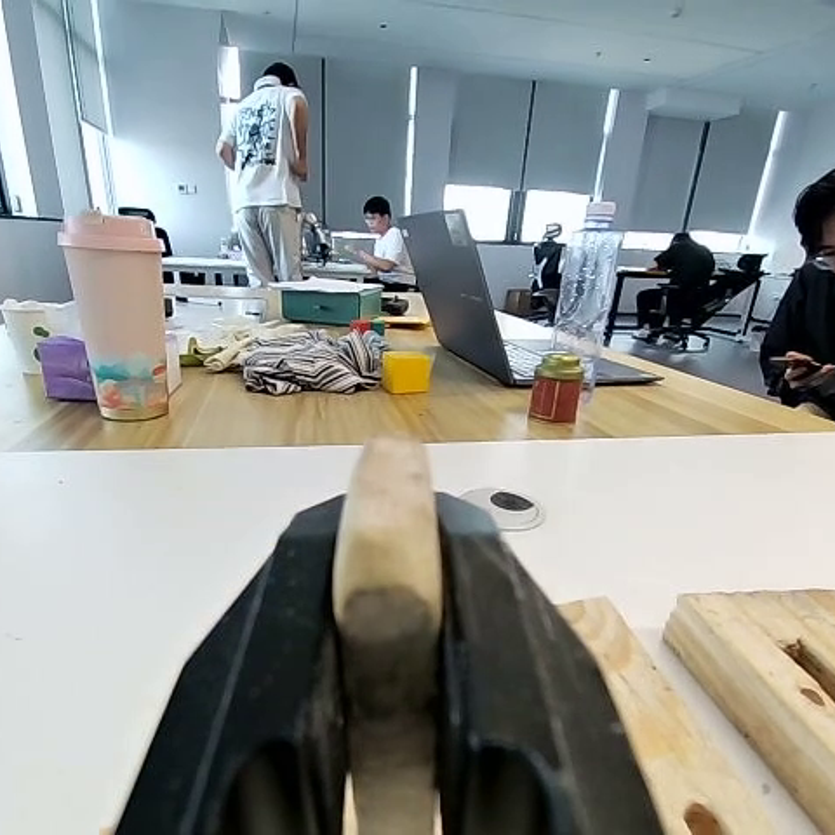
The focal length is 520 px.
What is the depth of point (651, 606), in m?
0.217
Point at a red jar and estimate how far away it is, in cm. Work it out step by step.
Position in the image: (557, 387)
Edges: (551, 421), (563, 353)
Size in the image = √((563 - 551)² + (421 - 353)²) = 69 px
Actual size ≈ 6.1 cm
Depth = focal length · actual size / size in the image = 520 · 6.1 / 69 = 46.0 cm
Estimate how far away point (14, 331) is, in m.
0.556
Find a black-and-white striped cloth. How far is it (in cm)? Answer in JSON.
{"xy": [312, 362], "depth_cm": 55.4}
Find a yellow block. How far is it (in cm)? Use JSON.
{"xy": [407, 373], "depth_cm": 53.4}
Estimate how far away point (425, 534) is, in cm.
6.6
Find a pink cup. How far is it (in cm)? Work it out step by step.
Position in the image: (119, 312)
Edges: (103, 215), (151, 418)
Size in the image = √((151 - 103)² + (418 - 215)²) = 209 px
Actual size ≈ 15.0 cm
Depth = focal length · actual size / size in the image = 520 · 15.0 / 209 = 37.3 cm
